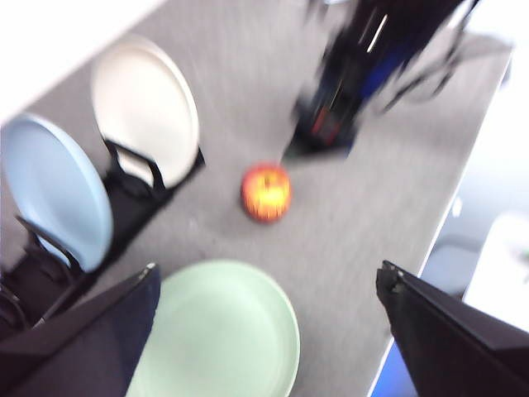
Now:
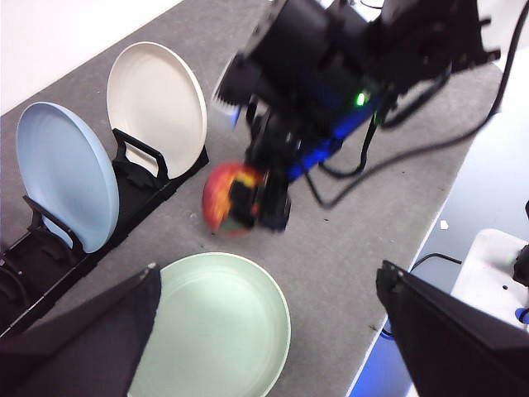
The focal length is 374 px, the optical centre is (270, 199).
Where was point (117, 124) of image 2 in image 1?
[107, 131]
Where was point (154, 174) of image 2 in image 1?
[149, 183]
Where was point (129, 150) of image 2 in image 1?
[122, 158]
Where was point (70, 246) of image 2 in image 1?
[68, 265]
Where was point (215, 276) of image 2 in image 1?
[218, 287]
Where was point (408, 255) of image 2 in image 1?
[420, 251]
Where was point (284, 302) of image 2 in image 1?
[292, 312]
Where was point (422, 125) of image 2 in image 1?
[428, 110]
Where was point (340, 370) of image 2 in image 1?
[355, 381]
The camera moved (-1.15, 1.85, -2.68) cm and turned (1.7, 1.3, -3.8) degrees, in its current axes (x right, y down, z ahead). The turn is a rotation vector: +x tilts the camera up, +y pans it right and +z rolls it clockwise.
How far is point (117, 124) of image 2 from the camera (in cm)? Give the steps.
Same point in image 1: (107, 131)
Lens distortion: small
Without the rotation = (107, 131) rotated by (-1.7, -1.3, 3.8) degrees = (102, 131)
Disparity in x = 102 - 117 = -15 px
Pixels from centre = 102 - 270 = -168 px
Depth = (focal length * move right - pixels from centre * move ahead) / disparity = (374 * (-1.15) - (-168) * (-2.68)) / (-15) = (-430.1 - 450.24) / (-15) = -880.34 / (-15) = 58.7 cm
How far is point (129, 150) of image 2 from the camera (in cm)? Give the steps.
Same point in image 1: (122, 158)
Lens distortion: small
Without the rotation = (122, 158) rotated by (-1.7, -1.3, 3.8) degrees = (115, 159)
Disparity in x = 115 - 129 = -14 px
Pixels from centre = 115 - 270 = -155 px
Depth = (focal length * move right - pixels from centre * move ahead) / disparity = (374 * (-1.15) - (-155) * (-2.68)) / (-14) = (-430.1 - 415.4) / (-14) = -845.5 / (-14) = 60.4 cm
